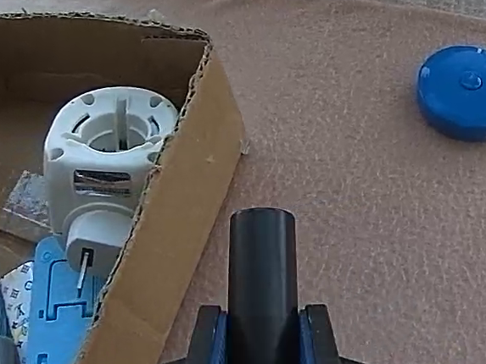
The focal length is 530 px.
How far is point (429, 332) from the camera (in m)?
0.183
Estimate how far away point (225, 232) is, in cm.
22.0
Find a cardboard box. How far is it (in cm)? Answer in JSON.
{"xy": [175, 208], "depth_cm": 17.6}
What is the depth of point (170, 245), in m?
0.178
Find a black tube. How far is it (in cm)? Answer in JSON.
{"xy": [261, 310], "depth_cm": 11.8}
